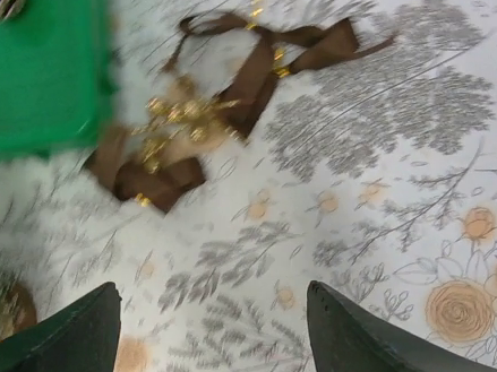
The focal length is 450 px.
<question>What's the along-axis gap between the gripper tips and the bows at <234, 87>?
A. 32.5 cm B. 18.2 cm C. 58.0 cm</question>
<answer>B. 18.2 cm</answer>
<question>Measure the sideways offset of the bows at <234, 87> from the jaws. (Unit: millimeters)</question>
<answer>15 mm to the right</answer>
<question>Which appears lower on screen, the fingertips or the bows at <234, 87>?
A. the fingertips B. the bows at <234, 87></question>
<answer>A. the fingertips</answer>
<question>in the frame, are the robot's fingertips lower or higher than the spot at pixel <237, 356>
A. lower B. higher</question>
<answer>B. higher</answer>
